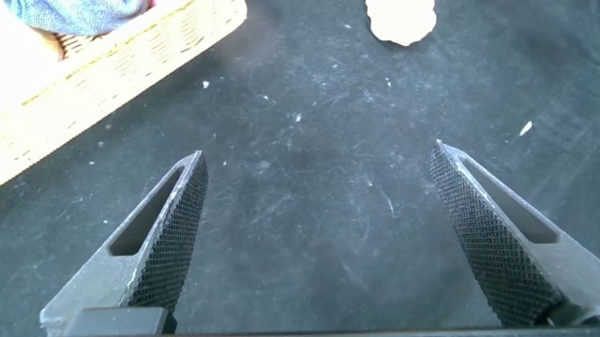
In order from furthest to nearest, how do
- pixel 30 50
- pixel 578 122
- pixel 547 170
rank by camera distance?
pixel 578 122 → pixel 547 170 → pixel 30 50

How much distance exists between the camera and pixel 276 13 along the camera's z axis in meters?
0.31

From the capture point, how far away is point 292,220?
25.1 centimetres

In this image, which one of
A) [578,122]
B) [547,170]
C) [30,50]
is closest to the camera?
[30,50]

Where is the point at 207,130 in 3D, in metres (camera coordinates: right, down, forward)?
(-0.076, -0.032, 0.266)

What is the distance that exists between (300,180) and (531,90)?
26.9 centimetres

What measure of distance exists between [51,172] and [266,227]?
0.589 feet

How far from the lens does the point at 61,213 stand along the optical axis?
0.23 m

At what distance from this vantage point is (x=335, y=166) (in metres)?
0.27

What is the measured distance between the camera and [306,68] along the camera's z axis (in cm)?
29.5

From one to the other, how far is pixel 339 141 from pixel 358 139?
0.059 feet

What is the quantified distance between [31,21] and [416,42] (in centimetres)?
33.2

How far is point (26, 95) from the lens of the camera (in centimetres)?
19.2

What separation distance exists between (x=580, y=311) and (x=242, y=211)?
0.21 m

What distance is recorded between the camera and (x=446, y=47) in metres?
0.32

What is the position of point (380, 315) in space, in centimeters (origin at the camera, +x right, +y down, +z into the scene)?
(6.7, 11.6, 23.6)

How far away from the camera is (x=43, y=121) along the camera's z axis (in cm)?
21.7

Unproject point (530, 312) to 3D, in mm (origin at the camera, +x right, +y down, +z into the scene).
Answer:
(58, 36, 73)

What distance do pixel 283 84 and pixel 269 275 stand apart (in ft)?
0.56

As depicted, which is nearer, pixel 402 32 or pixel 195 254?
pixel 195 254

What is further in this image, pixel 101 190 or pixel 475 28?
pixel 475 28

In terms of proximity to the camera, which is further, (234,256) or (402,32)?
(402,32)

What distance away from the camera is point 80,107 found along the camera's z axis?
23.2cm
